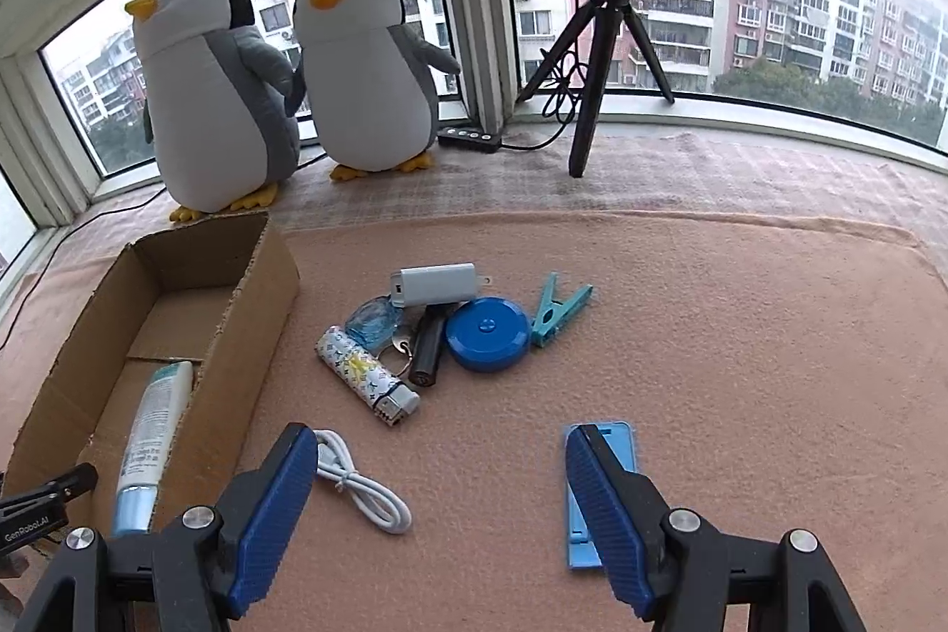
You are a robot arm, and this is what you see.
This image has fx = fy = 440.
(1) If someone said the patterned lighter is nearer the camera than the power strip, would they be wrong or right?
Solution: Right
(2) If the items were numbered upward starting from the bottom of the picture, which of the power strip or the blue cap seen at (x=487, y=332) gets the larger number?
Solution: The power strip
(3) If a portrait-mode effect kept the foreground crisp and blurred the background, which of the power strip or the blue cap seen at (x=487, y=332) would end up sharper?
Solution: The blue cap
